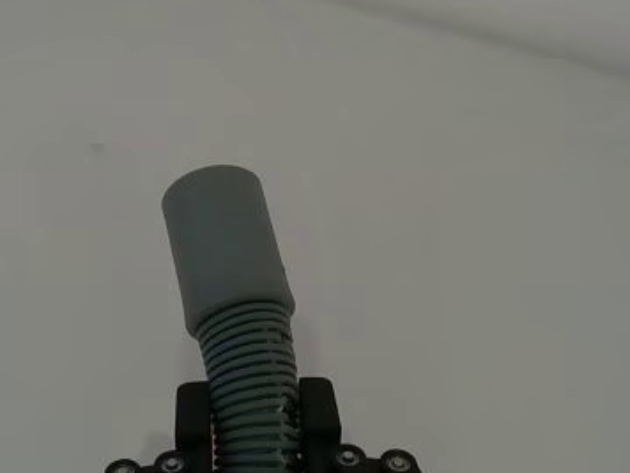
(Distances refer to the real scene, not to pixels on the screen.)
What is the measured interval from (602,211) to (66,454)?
23.1cm

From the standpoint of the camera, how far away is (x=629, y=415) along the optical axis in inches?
9.59

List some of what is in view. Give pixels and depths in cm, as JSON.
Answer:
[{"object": "wider sleeve", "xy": [223, 236], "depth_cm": 16.4}]

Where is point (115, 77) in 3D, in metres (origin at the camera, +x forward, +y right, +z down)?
(0.338, -0.099, -0.079)

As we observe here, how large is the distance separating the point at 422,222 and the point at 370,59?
0.11m

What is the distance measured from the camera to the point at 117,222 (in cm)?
27.7

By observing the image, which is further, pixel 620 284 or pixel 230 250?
pixel 620 284

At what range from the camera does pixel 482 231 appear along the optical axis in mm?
292

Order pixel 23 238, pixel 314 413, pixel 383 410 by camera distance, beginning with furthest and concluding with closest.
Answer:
pixel 23 238 → pixel 383 410 → pixel 314 413

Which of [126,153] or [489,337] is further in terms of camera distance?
[126,153]

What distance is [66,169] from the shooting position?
0.29 m

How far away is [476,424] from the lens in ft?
0.78

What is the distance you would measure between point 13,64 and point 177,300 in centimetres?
17.3

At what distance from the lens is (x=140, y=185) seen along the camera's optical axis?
0.956 feet

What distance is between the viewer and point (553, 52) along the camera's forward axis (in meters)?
0.39

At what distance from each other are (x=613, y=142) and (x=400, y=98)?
0.10m

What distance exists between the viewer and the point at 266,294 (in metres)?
0.16

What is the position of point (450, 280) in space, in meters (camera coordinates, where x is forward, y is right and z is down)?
(0.274, 0.051, 0.017)
